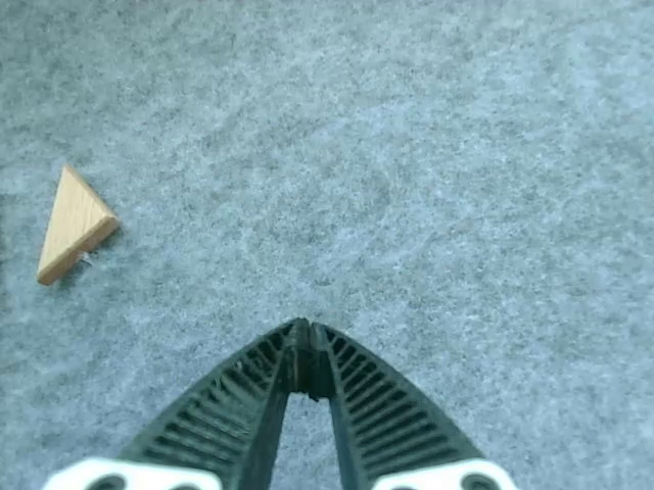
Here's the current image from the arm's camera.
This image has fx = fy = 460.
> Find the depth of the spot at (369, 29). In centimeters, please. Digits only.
19.6
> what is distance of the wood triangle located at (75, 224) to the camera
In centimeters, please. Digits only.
17.0
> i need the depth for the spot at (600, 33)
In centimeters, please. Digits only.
17.9
